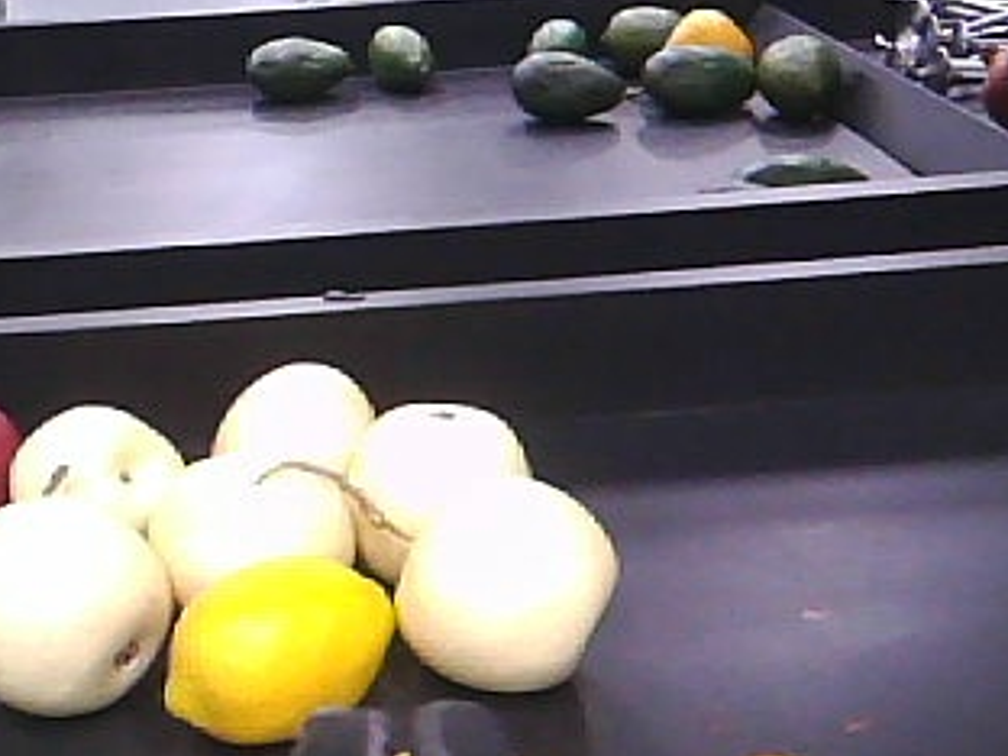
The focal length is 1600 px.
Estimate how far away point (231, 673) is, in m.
0.57
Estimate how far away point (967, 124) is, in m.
1.14
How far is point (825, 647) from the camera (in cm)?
63.1
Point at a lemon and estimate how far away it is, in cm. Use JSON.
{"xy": [282, 641], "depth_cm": 57.5}
